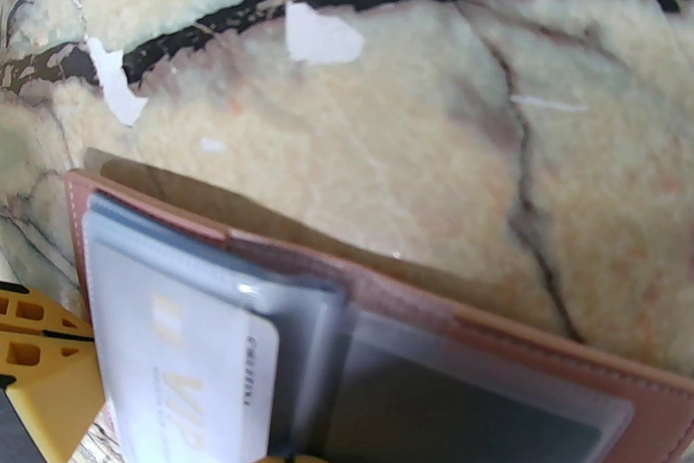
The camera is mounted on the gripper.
Is the dark card seen at x=472, y=439 situated to the left of the gripper?
Options: Yes | No
-> No
hey, quick one: if someone slid the pink card holder seen at x=570, y=367 over to the grey-white card seen at x=175, y=367, would it be getting closer to the camera or farther from it?
Options: farther | closer
-> farther
So in this frame, is the gripper off to the right or the left of the pink card holder seen at x=570, y=367?
Options: right | left
-> left
To bring the pink card holder seen at x=570, y=367 over to the dark card seen at x=472, y=439, does the robot need to move it down or up in the image?
Options: down | up
-> down
quick one: gripper goes right, does it move toward the grey-white card seen at x=175, y=367?
Options: No | Yes
-> No
